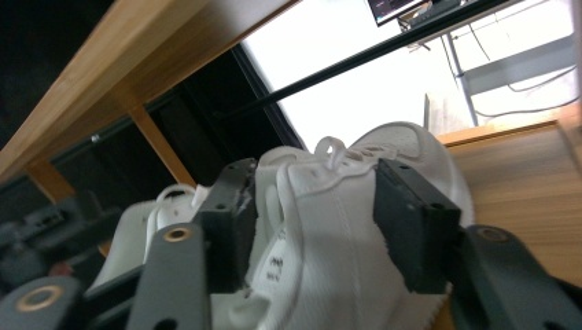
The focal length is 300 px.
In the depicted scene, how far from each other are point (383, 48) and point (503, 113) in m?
1.14

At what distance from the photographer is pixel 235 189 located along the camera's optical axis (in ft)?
0.29

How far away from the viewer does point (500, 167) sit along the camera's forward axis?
0.22m

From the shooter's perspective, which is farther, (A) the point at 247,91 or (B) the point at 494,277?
(A) the point at 247,91

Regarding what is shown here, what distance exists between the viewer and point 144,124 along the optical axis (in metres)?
0.43

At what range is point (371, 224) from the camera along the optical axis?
119 millimetres

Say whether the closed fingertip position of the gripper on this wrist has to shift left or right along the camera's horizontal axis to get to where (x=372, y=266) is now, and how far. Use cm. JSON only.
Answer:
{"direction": "right", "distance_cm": 2.1}

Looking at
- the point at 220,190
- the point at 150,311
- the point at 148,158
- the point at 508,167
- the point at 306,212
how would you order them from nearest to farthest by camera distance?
1. the point at 150,311
2. the point at 220,190
3. the point at 306,212
4. the point at 508,167
5. the point at 148,158

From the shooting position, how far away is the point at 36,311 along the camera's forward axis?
0.164ft

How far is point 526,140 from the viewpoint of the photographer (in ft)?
0.76

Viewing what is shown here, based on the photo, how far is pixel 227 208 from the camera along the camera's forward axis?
7.8 centimetres

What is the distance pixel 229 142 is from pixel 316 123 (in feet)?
1.75

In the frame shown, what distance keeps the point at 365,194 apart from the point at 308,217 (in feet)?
0.11

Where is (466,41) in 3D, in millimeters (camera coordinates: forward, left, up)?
(1528, -906, 632)

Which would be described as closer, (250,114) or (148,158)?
(148,158)

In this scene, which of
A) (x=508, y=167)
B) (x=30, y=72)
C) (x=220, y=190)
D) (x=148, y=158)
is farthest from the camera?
(x=148, y=158)

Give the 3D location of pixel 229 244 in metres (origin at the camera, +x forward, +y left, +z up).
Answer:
(0.077, 0.016, -0.020)

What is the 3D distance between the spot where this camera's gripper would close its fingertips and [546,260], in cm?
13.8

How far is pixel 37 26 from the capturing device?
1.13 meters

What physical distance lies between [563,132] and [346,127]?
1646 mm

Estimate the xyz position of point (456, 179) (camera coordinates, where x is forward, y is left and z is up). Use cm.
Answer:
(19.5, -10.9, -1.0)

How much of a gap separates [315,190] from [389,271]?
4.2cm

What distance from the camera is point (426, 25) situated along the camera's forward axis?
953mm

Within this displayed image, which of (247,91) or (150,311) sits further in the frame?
(247,91)

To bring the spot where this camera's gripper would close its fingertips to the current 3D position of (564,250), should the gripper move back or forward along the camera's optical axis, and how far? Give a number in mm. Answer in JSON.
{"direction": "forward", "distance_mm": 40}

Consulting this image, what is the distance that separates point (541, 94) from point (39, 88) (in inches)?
96.03

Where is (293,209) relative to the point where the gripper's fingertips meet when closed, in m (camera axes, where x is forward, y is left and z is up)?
(0.002, 0.008, -0.011)
